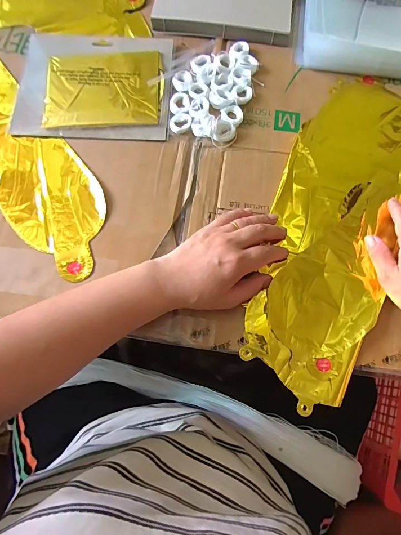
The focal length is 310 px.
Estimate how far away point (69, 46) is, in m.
0.41
